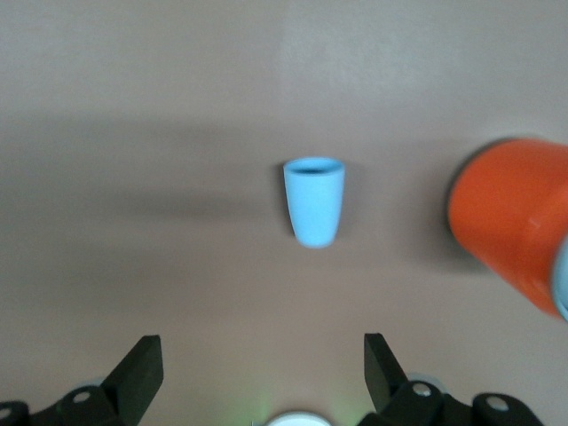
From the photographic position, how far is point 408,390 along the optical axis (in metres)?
0.105

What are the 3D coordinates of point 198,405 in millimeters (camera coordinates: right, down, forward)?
(-162, 353, 630)

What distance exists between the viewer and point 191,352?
585mm

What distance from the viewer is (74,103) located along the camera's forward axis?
43.9 centimetres

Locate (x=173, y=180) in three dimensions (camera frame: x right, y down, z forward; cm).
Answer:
(-15.7, -4.7, 47.7)

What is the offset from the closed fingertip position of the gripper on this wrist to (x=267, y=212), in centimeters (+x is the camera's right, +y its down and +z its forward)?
(-1.6, -6.2, 33.3)

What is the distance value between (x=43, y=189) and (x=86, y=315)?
215 mm

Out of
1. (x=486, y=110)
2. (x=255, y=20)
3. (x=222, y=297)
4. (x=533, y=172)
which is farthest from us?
(x=222, y=297)

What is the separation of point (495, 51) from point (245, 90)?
1.036ft

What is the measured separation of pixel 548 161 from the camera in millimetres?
369

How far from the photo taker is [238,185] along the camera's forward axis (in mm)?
481

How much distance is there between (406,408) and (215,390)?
1.987ft

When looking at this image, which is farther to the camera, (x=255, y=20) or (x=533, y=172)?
(x=255, y=20)

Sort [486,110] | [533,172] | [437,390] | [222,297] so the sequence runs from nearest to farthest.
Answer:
[437,390]
[533,172]
[486,110]
[222,297]

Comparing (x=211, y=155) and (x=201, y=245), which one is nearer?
(x=211, y=155)

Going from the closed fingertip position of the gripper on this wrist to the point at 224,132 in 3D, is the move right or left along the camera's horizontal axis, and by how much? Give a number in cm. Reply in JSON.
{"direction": "left", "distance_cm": 7.2}

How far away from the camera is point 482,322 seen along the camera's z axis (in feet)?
1.866

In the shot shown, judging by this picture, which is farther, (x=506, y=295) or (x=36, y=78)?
(x=506, y=295)

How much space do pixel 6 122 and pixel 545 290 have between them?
25.82 inches

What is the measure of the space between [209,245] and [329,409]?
1.294ft

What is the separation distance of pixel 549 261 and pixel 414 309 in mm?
269

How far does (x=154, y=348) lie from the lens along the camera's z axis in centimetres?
14.1

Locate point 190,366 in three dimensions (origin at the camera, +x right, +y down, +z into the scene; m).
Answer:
(-0.167, 0.266, 0.596)

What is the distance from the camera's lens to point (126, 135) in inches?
17.88

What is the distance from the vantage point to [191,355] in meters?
0.587

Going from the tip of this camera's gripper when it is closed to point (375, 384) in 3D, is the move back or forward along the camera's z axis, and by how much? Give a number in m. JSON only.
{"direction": "back", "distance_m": 0.033}

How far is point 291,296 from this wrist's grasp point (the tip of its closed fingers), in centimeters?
39.0
